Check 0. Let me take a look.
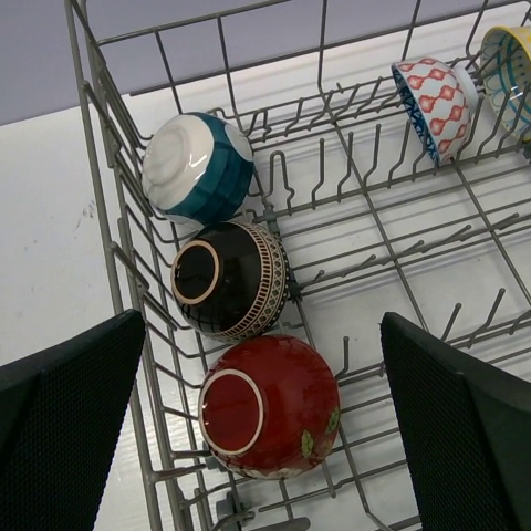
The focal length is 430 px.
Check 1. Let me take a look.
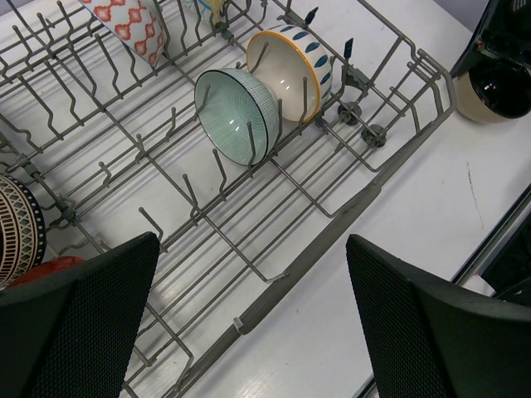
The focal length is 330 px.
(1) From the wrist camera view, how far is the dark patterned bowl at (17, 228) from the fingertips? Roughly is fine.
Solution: About 25 cm straight-line.
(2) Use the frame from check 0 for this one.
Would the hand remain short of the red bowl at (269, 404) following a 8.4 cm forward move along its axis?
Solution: no
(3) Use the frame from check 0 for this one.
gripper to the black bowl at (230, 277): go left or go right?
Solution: The black bowl at (230, 277)? left.
